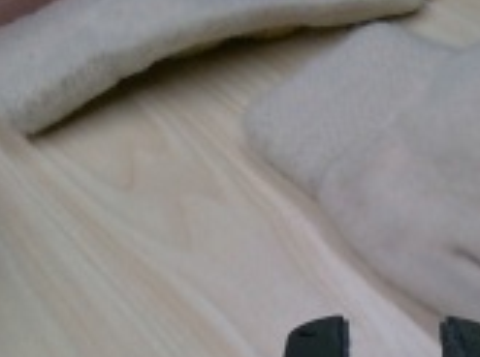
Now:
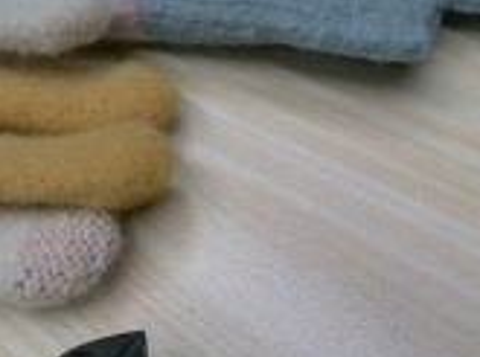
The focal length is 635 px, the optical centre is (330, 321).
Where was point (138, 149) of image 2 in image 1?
moved
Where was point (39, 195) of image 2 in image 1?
moved
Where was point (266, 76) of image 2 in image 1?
out of view
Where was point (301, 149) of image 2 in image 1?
out of view
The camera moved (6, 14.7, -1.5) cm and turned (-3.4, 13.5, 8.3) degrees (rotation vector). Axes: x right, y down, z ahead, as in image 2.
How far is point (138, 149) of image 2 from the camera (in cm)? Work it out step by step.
Match in image 1: it moved, so can't triangulate
Depth ~ 12.1 cm
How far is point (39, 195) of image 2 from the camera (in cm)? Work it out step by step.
Match in image 1: it moved, so can't triangulate
Depth ~ 11.7 cm
